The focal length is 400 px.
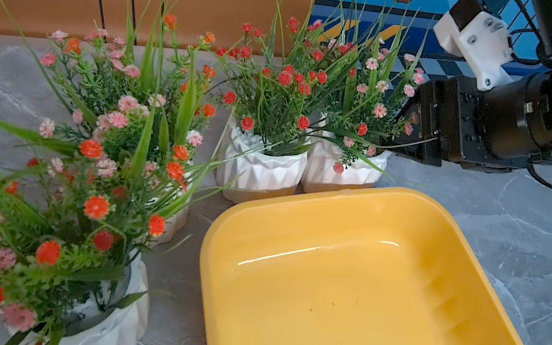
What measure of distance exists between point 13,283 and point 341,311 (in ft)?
0.912

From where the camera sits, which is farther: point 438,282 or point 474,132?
point 438,282

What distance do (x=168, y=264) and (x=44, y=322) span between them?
0.153 meters

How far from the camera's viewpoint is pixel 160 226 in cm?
18.8

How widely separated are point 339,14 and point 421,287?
1.239 feet

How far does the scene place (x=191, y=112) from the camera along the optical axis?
0.260m

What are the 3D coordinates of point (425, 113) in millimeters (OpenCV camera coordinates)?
(127, -47, 329)

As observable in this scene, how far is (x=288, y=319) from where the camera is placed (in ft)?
1.175

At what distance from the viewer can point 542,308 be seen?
428mm

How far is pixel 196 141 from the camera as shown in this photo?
254mm

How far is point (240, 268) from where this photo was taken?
37.4 cm

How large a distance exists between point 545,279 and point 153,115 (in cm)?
47.5

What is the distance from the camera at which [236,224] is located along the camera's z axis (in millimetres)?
336

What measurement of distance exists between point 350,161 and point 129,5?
1.143 ft

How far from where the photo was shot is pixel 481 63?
32.6 centimetres

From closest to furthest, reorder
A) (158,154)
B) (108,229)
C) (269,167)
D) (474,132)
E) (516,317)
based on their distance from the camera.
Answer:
(108,229) → (158,154) → (474,132) → (269,167) → (516,317)

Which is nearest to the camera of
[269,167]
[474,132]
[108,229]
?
[108,229]

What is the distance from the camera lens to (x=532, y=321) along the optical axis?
416 millimetres

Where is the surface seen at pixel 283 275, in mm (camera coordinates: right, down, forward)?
(8, 92, 380)

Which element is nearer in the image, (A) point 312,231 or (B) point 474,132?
(B) point 474,132

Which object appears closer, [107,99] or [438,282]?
[107,99]

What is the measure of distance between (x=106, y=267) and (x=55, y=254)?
0.160 feet

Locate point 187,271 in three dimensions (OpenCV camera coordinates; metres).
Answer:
(-0.080, 0.085, 0.368)
